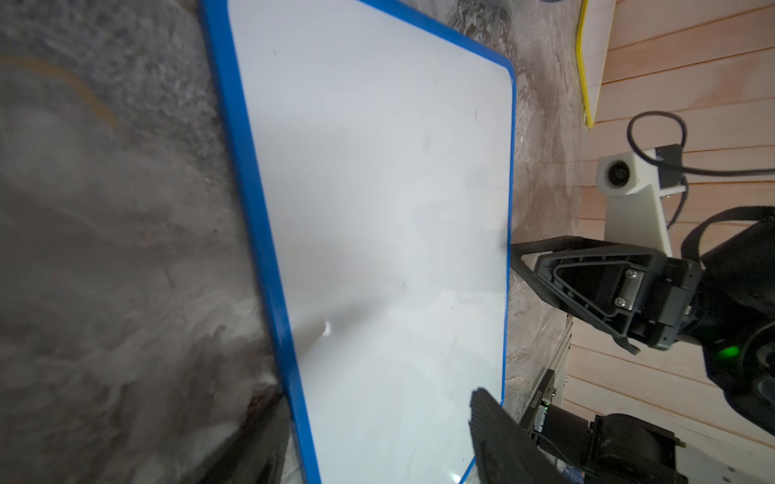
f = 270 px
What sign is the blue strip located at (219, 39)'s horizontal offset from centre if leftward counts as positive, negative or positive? positive
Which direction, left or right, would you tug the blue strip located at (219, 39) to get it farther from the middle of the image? left
